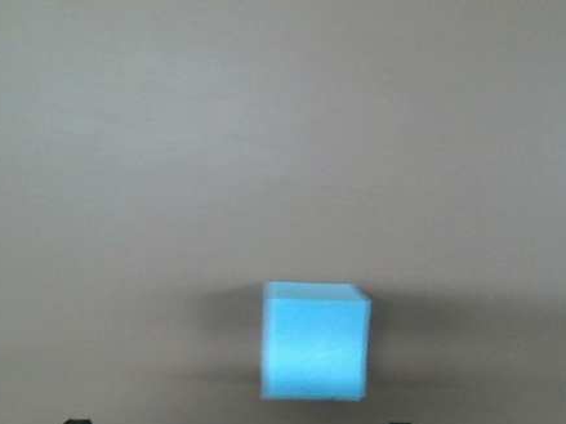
(1) Tell me the distance from the viewpoint to the point at (240,340). Round it.
Solution: 14 in
(2) Between the point at (557,209) and the blue block @ (315,340), which is further from where the shot was taken?
Solution: the point at (557,209)
(3) what is distance of the point at (338,39) to the camera
Round it.
Solution: 13 in
(4) Is the point at (328,290) in excess of 20 in from the lens? Write 1 for yes and 0 for no.
Solution: 0
(5) depth from camera for the point at (343,61)
Round it.
Solution: 13 in
